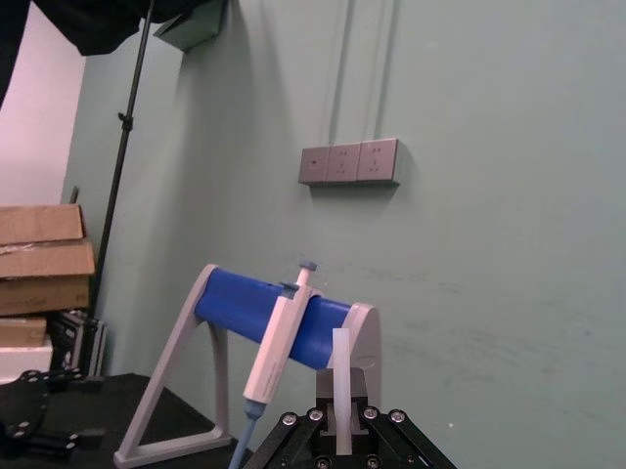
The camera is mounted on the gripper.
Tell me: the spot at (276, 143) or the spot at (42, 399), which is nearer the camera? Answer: the spot at (42, 399)
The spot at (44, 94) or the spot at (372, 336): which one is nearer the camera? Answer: the spot at (372, 336)
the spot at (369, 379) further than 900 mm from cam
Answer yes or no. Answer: no
